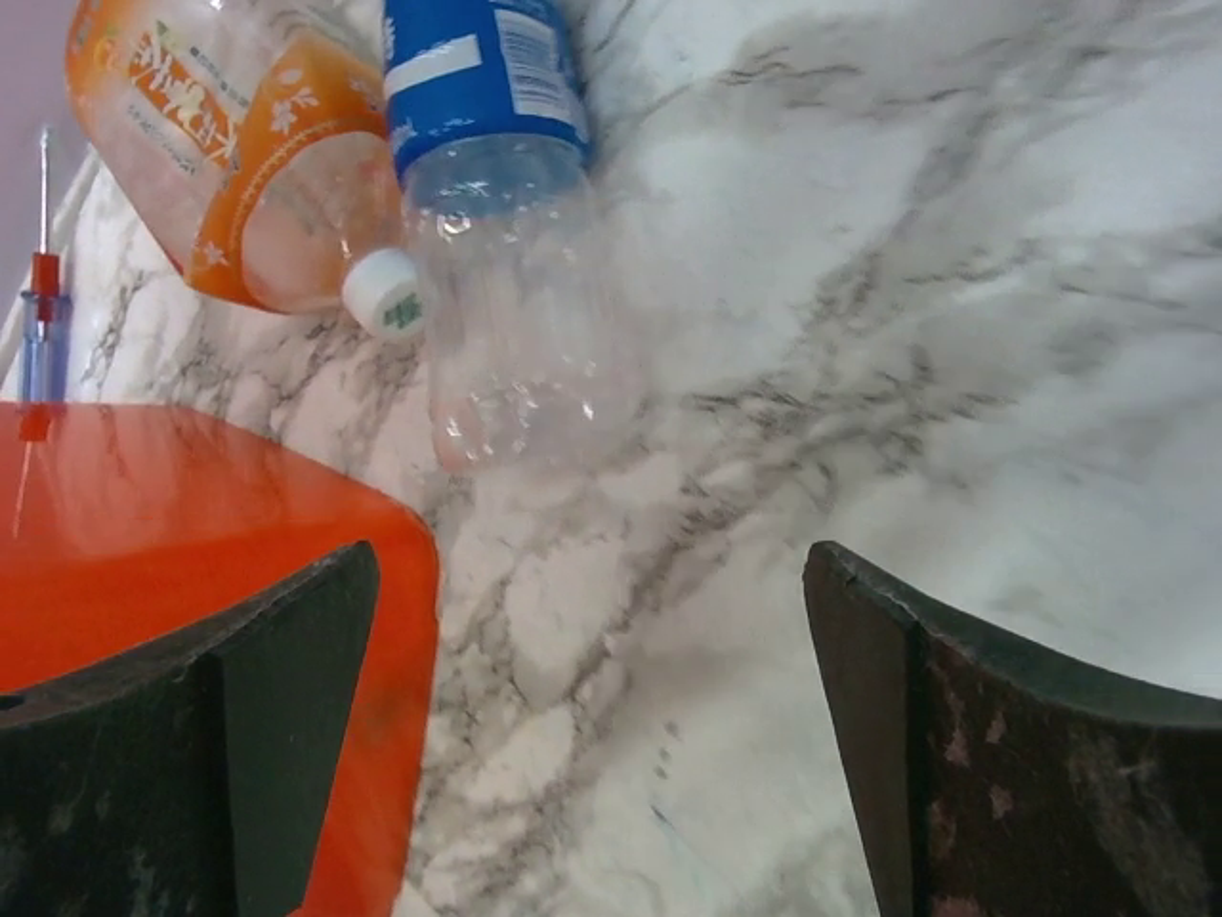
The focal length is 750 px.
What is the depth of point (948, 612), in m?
0.104
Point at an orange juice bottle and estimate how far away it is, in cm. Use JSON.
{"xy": [231, 113], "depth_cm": 27.0}
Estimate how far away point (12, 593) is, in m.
0.191
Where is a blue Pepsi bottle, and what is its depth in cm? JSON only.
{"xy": [531, 363], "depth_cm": 28.6}
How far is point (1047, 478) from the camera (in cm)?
20.0
